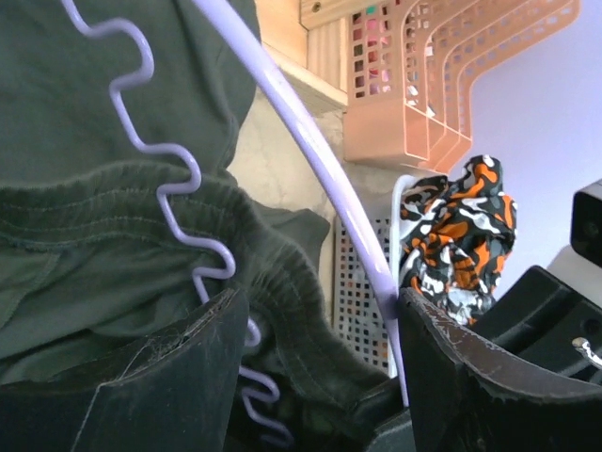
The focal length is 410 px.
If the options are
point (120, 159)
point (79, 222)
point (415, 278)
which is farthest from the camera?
point (415, 278)

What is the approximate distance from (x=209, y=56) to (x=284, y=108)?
181 millimetres

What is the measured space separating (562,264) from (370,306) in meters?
0.268

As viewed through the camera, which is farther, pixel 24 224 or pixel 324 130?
pixel 324 130

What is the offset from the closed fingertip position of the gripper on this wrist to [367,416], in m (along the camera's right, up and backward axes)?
(0.020, -0.053, -0.018)

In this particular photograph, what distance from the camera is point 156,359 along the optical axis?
0.276 feet

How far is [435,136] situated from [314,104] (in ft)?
0.832

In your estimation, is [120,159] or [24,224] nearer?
[24,224]

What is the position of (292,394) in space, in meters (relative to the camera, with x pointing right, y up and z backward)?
(-0.005, -0.095, -0.229)

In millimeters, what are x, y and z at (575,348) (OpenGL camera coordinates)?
(122, -55, -167)

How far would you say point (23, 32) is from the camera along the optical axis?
256 millimetres

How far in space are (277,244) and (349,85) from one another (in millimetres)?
373

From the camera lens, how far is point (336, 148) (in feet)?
1.729

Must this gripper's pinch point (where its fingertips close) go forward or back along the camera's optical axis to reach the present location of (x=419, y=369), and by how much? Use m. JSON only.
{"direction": "back", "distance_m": 0.049}

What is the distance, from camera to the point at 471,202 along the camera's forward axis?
1.624 ft

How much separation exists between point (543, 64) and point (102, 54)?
0.733m

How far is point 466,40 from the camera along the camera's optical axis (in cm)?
65.6

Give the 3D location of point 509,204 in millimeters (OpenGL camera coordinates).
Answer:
(273, 28, -504)

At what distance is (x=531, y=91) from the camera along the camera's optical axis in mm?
708

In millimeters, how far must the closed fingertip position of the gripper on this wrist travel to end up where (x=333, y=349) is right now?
82

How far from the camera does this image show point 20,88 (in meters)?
0.254

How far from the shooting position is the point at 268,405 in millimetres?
243

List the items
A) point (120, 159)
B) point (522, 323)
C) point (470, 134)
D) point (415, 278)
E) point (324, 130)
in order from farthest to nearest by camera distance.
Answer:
point (470, 134)
point (324, 130)
point (415, 278)
point (120, 159)
point (522, 323)

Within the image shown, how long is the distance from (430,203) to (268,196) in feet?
0.553

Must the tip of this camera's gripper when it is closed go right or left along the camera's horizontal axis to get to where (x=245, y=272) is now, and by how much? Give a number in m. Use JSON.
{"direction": "left", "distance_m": 0.038}

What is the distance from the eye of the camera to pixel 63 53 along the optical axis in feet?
0.893

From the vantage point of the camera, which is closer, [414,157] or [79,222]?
[79,222]
